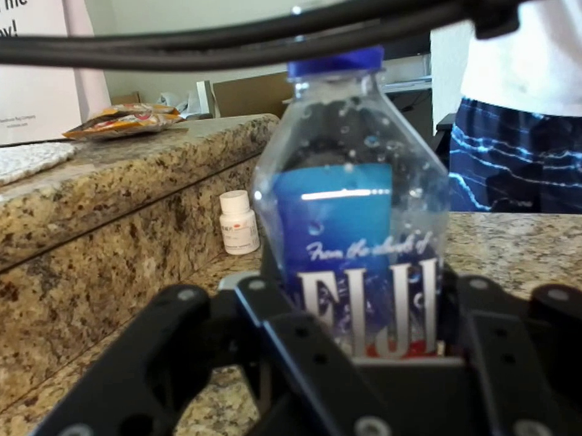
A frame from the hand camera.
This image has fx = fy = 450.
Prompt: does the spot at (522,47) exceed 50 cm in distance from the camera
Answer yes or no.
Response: yes

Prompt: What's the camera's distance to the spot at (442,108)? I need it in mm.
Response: 1535 mm

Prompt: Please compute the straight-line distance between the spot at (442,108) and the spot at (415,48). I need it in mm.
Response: 2643 mm

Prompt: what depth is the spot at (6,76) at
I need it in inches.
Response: 22.1 in

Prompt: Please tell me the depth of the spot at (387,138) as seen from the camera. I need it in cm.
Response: 12.6 cm

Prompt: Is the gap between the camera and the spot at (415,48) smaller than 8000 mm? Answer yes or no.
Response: yes

